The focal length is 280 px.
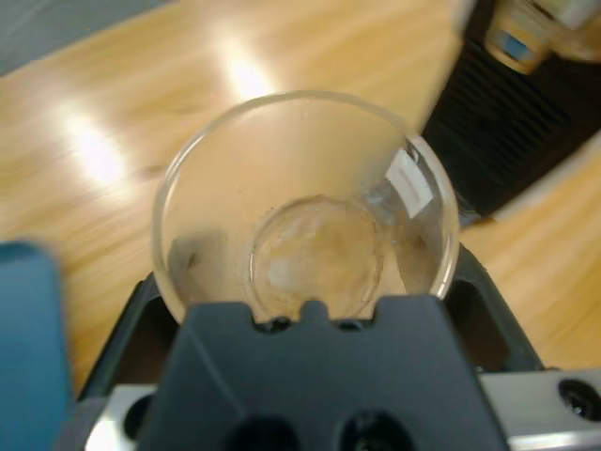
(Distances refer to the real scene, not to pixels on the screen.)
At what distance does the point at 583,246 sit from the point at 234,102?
0.35 metres

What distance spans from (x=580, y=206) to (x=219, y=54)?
0.39m

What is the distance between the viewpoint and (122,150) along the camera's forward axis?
261mm

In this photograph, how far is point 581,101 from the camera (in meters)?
0.12

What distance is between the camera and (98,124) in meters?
0.27

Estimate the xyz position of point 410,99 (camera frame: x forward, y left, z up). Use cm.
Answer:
(28.7, -10.7, 14.9)

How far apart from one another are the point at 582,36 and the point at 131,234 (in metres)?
0.29

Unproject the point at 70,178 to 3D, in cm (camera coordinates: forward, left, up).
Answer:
(25.0, 21.4, 5.9)

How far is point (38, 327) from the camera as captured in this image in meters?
0.20

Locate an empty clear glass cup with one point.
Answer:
(304, 207)

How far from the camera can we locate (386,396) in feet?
0.14

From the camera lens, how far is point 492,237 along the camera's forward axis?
0.24m

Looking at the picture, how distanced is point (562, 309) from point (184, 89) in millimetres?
397

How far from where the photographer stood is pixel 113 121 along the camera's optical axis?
10.71 inches

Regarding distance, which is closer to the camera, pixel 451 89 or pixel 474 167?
pixel 451 89

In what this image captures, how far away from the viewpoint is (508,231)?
0.24 meters

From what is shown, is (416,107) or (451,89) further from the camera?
(416,107)
